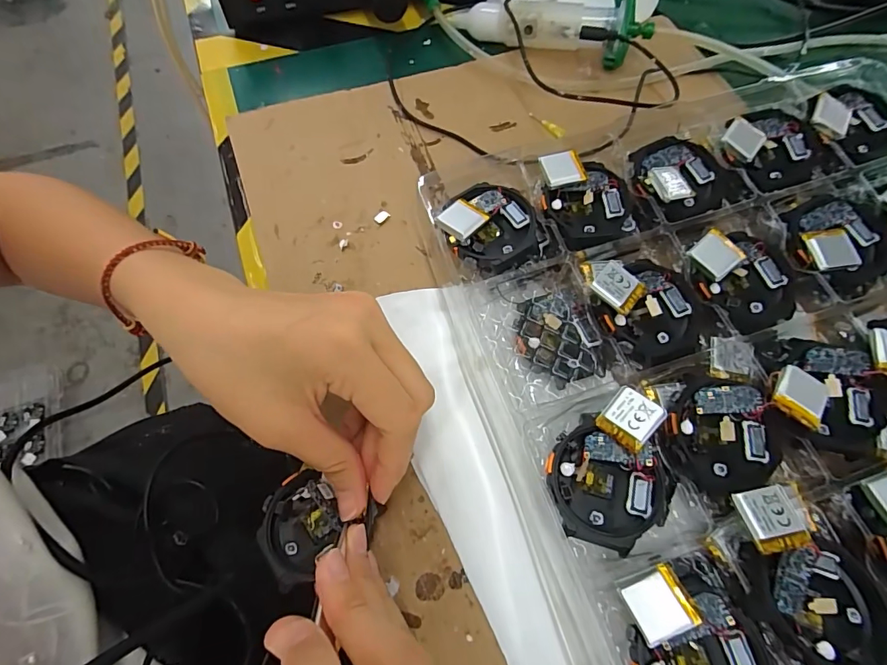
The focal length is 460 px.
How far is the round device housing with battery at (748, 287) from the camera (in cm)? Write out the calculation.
Edge pixels: (689, 279), (794, 279)
Real span ~ 5.5 cm
Span in the image = 794 - 689 = 105 px
Distance from the camera = focal length * real span / span in the image = 460 * 5.5 / 105 = 24.1 cm
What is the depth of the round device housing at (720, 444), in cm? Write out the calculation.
Edge pixels: (660, 437), (779, 437)
Real span ~ 5.4 cm
Span in the image = 779 - 660 = 119 px
Distance from the camera = focal length * real span / span in the image = 460 * 5.4 / 119 = 20.9 cm
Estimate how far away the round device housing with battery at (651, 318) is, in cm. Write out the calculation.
Edge pixels: (623, 266), (700, 347)
Real span ~ 5.7 cm
Span in the image = sqrt((700 - 623)**2 + (347 - 266)**2) = 112 px
Distance from the camera = focal length * real span / span in the image = 460 * 5.7 / 112 = 23.4 cm
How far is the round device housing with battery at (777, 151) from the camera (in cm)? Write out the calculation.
Edge pixels: (722, 149), (822, 149)
Real span ~ 5.9 cm
Span in the image = 822 - 722 = 100 px
Distance from the camera = focal length * real span / span in the image = 460 * 5.9 / 100 = 27.1 cm
